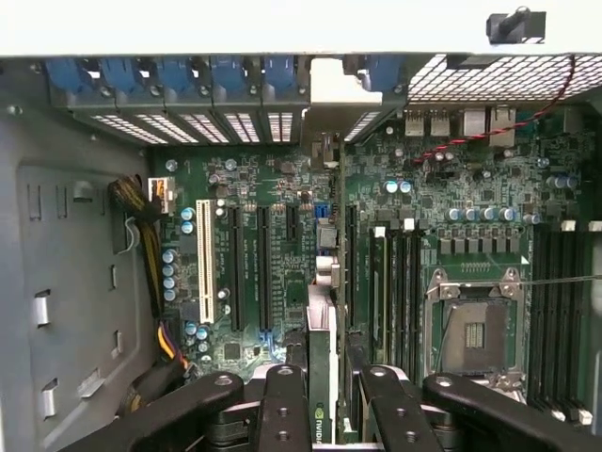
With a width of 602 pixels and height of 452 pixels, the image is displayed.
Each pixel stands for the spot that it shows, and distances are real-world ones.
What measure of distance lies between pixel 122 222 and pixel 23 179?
82 millimetres

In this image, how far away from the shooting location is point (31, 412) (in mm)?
140

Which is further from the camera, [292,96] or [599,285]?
[599,285]

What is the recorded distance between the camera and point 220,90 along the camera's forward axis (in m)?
0.153

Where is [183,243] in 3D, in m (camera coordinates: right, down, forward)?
(-0.082, 0.009, 0.260)

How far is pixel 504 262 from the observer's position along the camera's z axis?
0.276 meters

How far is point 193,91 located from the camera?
0.153 meters

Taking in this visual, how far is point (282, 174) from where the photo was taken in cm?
26.5

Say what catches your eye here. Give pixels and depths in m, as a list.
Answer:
- motherboard [282,188]: 0.266 m
- CPU socket [470,325]: 0.277 m
- gpu [323,330]: 0.139 m

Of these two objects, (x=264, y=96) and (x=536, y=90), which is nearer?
(x=264, y=96)

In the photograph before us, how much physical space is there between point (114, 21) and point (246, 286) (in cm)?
19.0

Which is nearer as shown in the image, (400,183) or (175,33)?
(175,33)

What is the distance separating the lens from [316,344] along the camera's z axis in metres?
0.138

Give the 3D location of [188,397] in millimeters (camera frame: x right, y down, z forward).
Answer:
(-27, 41, 91)

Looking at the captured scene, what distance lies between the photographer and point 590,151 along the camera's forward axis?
0.273m

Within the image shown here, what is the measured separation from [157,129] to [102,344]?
11.9cm

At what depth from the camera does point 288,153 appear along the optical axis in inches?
10.40

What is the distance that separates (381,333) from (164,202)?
179mm
